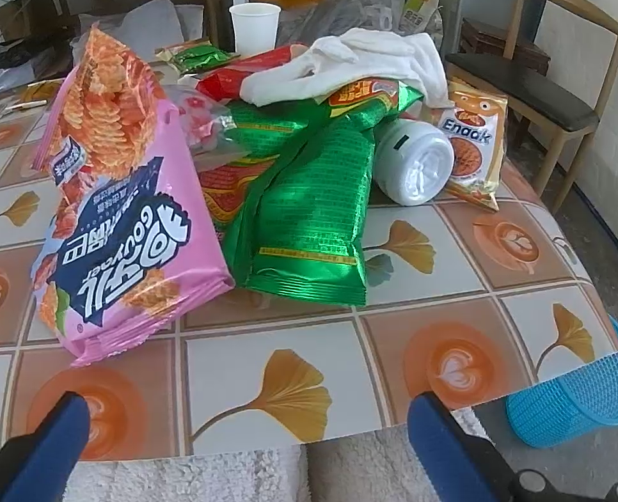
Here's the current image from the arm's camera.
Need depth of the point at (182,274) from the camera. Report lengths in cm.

roughly 14.2 centimeters

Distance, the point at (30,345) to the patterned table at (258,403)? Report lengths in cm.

roughly 14.0 centimeters

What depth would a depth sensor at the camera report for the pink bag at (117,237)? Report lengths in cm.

roughly 16.9 centimeters

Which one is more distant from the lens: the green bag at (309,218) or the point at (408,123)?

the point at (408,123)

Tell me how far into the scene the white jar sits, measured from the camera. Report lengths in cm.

roughly 26.7 centimeters

